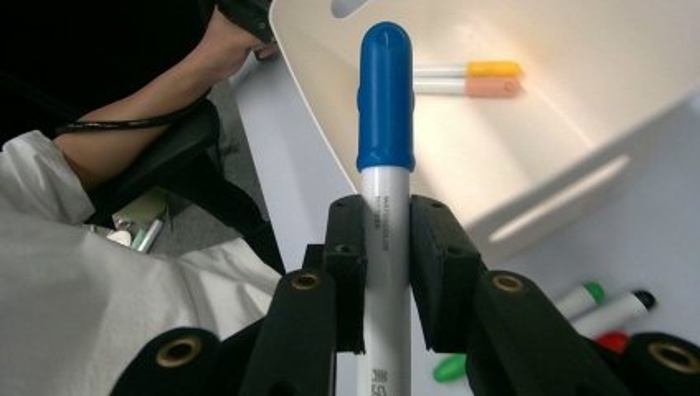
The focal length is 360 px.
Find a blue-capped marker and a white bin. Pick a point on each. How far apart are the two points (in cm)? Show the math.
Blue-capped marker: at (383, 155), depth ≈ 9.9 cm
White bin: at (578, 124), depth ≈ 29.2 cm
Gap in the image plane ≈ 18.5 cm
Depth gap = 29.2 - 9.9 = 19.3 cm
Distance = √(gap in the image plane² + depth gap²) = √(18.5² + 19.3²) = 26.7 cm
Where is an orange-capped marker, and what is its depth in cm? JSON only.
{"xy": [471, 88], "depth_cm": 33.4}
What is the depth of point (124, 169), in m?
0.493
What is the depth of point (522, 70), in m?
0.328
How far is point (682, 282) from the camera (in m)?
0.239
